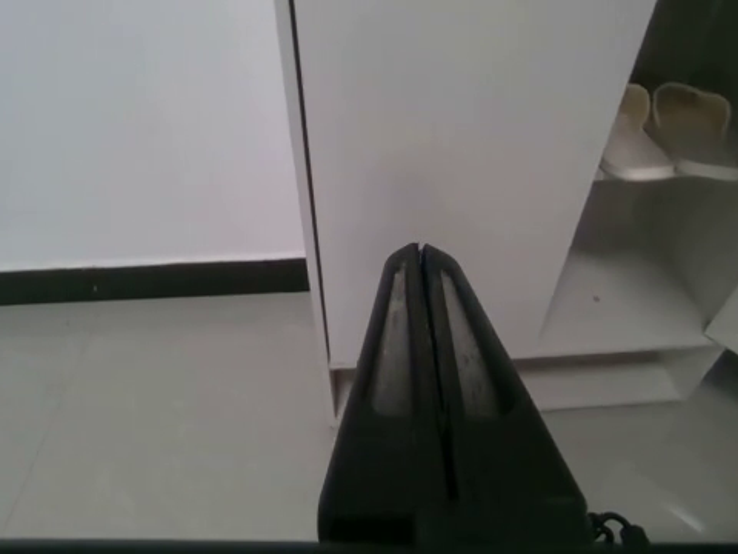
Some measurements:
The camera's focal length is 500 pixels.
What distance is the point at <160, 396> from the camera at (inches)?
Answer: 29
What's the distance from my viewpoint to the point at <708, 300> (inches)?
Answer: 25
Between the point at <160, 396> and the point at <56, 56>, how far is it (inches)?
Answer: 18
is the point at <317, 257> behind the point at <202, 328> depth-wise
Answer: no
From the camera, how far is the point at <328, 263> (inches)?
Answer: 18
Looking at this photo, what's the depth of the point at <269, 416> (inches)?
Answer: 28
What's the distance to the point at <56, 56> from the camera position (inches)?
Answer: 24
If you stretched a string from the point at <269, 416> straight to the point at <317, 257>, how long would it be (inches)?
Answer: 13
